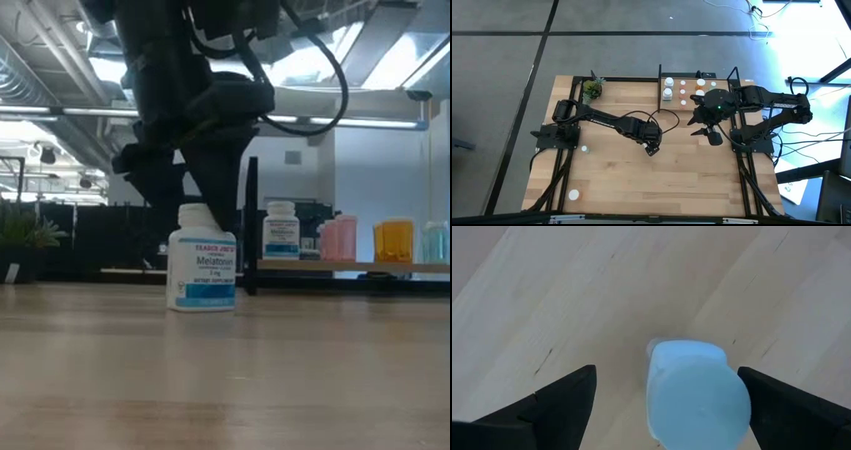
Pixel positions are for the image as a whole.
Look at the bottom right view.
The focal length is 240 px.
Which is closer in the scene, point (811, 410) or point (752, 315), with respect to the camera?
point (811, 410)

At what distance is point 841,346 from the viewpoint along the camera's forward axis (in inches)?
6.93

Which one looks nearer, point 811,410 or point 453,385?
point 811,410

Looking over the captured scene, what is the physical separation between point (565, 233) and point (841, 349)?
0.215m

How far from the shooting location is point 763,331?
172 mm

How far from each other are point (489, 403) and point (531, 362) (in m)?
0.042

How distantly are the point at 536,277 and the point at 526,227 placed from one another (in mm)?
34

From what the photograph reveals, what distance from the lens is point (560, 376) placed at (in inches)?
6.52

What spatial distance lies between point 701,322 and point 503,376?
0.474ft

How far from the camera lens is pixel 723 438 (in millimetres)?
89

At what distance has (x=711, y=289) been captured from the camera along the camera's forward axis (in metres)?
0.169

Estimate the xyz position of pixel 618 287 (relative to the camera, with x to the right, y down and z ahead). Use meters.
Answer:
(-0.023, -0.035, 0.165)

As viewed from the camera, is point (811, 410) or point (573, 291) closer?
point (811, 410)

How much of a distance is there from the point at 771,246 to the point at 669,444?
155 millimetres

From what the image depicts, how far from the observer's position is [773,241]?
0.170 metres

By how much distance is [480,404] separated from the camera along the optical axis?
0.163 metres

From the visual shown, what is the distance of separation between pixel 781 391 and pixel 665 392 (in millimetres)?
39

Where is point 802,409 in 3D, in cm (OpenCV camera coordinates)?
(4.3, 2.0, 6.8)

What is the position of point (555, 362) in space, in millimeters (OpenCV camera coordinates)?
(-68, 17, 165)

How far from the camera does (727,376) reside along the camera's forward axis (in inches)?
3.48

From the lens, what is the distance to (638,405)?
0.170 m
